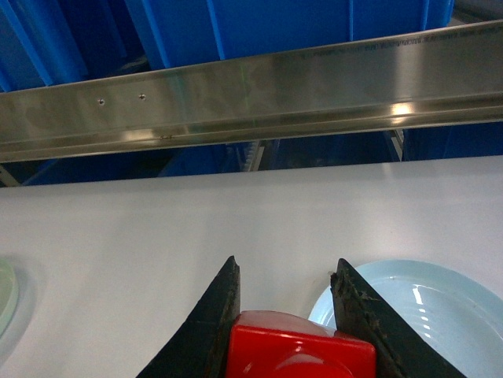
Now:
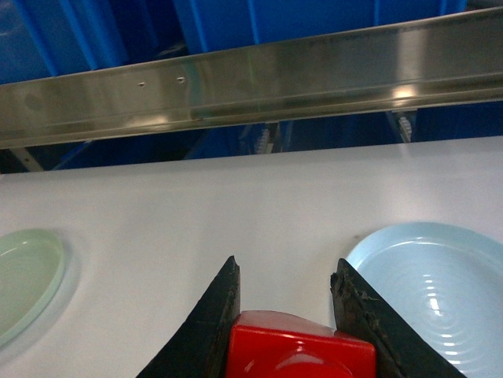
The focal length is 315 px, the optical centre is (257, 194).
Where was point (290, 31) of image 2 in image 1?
[259, 47]
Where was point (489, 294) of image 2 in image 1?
[472, 348]
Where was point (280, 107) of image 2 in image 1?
[252, 127]
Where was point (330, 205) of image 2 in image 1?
[306, 234]
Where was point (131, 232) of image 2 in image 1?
[93, 260]
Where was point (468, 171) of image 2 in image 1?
[455, 197]
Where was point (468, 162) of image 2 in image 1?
[455, 186]
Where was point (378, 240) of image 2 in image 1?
hidden
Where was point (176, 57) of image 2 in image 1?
[136, 74]
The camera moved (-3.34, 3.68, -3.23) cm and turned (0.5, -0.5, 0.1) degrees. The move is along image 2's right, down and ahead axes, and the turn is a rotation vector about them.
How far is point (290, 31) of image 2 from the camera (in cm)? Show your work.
Same point in image 1: (259, 47)
Lens distortion: small
With the camera's turn undone = (259, 47) rotated by (-0.5, 0.5, -0.1) degrees = (261, 50)
Disparity in x = 261 - 290 = -29 px
Pixels from centre = 261 - 257 = 4 px
Depth = (focal length * move right - pixels from centre * move ahead) / disparity = (315 * (-3.34) - 4 * (-3.23)) / (-29) = (-1052.1 - (-12.92)) / (-29) = -1039.18 / (-29) = 35.8 cm
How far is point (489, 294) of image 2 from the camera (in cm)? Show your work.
Same point in image 1: (472, 348)
Lens distortion: small
With the camera's turn undone = (472, 348) rotated by (-0.5, 0.5, -0.1) degrees = (477, 352)
Disparity in y = 352 - 294 = 58 px
Pixels from centre = 352 - 194 = 158 px
Depth = (focal length * move down - pixels from centre * move ahead) / disparity = (315 * 3.68 - 158 * (-3.23)) / 58 = (1159.2 - (-510.34)) / 58 = 1669.54 / 58 = 28.8 cm
